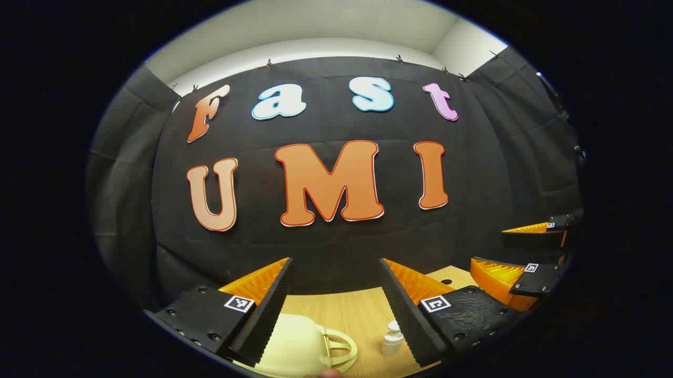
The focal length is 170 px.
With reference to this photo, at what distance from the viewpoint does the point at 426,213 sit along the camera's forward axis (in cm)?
62.4

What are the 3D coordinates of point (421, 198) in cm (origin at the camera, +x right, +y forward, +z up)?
(34.8, 61.9, -2.9)

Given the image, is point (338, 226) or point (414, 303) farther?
point (338, 226)

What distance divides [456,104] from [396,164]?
0.649 metres

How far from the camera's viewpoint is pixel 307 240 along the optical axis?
0.598m

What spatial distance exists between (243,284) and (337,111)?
69.2 cm

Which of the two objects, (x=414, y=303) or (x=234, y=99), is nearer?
(x=414, y=303)

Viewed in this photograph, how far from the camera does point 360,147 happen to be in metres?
0.610

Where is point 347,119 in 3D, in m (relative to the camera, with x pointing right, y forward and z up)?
(0.045, 0.611, 0.330)

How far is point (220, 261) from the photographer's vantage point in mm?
561

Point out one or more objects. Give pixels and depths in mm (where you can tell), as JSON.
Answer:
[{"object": "cream suitcase", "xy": [297, 349]}, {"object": "little white bottle", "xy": [393, 338]}, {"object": "table", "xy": [347, 310], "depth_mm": 506}]

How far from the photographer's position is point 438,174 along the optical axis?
0.627 m

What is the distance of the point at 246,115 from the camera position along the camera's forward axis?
1.915 feet

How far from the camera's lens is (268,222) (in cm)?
58.3

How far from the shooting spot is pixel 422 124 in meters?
0.630

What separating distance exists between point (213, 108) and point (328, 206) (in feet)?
2.595

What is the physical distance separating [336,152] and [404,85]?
0.558 meters
